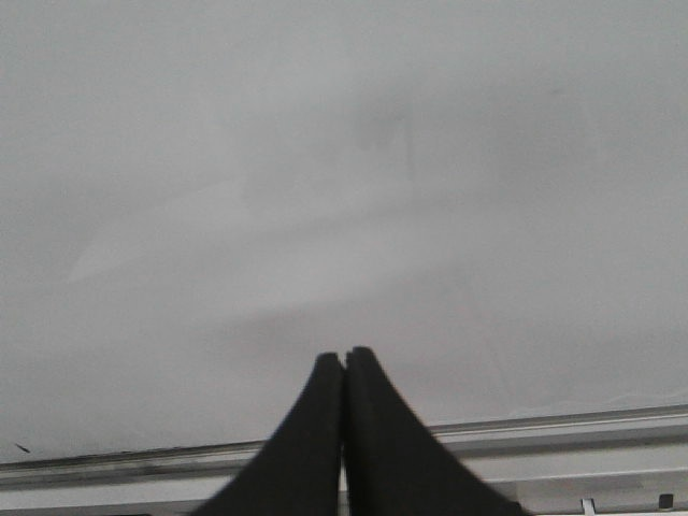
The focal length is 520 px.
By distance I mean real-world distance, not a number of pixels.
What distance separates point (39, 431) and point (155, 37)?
0.244m

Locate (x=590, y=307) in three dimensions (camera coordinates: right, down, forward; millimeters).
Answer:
(83, 21, 181)

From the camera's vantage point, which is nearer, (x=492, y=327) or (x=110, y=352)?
(x=492, y=327)

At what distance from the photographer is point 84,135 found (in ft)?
0.497

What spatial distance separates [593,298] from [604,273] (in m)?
0.011

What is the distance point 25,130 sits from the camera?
5.99 inches

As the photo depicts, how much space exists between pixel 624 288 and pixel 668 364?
49mm

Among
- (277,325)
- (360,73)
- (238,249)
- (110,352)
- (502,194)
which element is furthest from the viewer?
(110,352)

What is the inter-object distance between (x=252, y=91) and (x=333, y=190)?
0.121ft

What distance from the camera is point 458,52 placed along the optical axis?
127 mm

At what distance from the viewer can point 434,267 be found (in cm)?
17.5

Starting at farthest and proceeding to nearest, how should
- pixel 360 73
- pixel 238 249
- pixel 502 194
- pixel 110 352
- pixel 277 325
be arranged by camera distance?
pixel 110 352
pixel 277 325
pixel 238 249
pixel 502 194
pixel 360 73

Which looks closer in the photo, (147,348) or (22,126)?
(22,126)

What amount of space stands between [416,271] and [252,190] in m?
0.061

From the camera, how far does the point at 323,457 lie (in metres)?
0.074

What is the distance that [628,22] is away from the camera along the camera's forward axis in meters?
0.119

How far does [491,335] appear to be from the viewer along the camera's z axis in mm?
196

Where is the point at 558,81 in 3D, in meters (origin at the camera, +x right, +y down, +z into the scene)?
(0.052, -0.041, 0.130)

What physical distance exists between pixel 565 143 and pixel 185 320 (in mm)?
149

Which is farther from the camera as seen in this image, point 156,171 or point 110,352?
point 110,352

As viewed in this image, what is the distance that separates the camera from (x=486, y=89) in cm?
13.3

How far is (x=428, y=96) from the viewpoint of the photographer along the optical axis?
13.5 cm

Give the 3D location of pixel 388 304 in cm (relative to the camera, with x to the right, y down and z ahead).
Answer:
(1.5, 2.1, 18.9)
